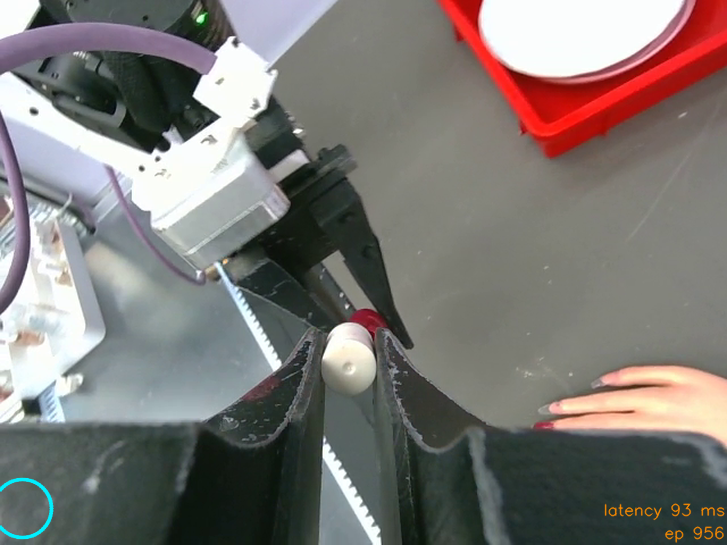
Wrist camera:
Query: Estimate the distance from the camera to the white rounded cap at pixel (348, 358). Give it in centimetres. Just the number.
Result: 11.8
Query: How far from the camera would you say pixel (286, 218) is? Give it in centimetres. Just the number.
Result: 20.4
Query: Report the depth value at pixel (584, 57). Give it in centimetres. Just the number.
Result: 46.8
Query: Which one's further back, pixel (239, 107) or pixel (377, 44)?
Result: pixel (377, 44)
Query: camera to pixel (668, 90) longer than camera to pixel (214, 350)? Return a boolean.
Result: False
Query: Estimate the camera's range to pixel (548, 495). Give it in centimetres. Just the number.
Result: 3.1
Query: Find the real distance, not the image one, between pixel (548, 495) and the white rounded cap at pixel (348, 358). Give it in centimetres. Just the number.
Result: 8.9
